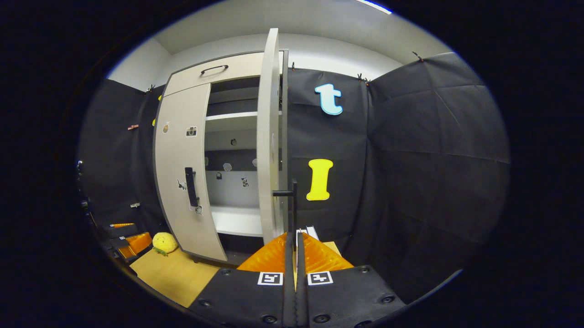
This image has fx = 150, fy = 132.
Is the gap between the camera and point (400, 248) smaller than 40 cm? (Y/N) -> N
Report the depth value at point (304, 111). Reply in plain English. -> 84.7 cm, roughly.
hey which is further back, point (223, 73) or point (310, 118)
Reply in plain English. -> I think point (310, 118).
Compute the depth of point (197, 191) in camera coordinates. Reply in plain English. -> Maybe 41.1 cm.
